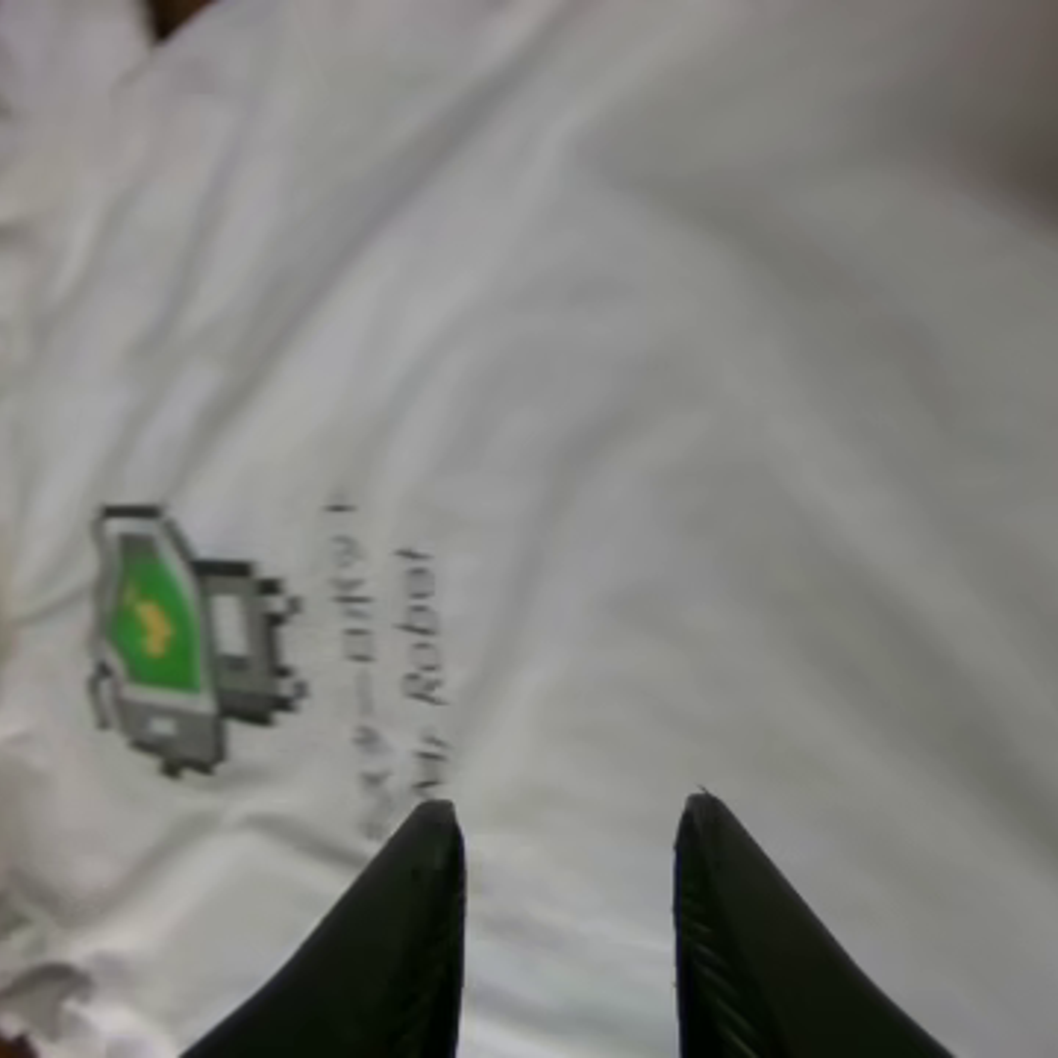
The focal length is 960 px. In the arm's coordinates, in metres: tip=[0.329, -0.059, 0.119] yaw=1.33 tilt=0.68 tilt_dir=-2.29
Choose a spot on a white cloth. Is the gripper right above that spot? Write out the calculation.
White cloth: pixel (959, 533)
Going straight down, the gripper lands at: (933, 628)
Offset right in the image ≈ 0.003 m
Offset up in the image ≈ 0.020 m
Image right, in the arm's axes = (cos(yaw), sin(yaw)) = (cos(1.33), sin(1.33)) = (0.238, 0.971)
Image up, in the arm's axes = (-sin(yaw), cos(yaw)) = (-0.971, 0.238)
Move = offset right × image right + offset up × image up = 0.003 × (0.238, 0.971) + 0.020 × (-0.971, 0.238) = (-0.019, 0.008) m
Goal = tip + move = (0.329, -0.059) + (-0.019, 0.008) = (0.310, -0.051) m
Length of the move = √((-0.019)² + 0.008²) = 0.021 m
Lined up (within 0.02 m)? 0.021 ≥ 0.02, so no
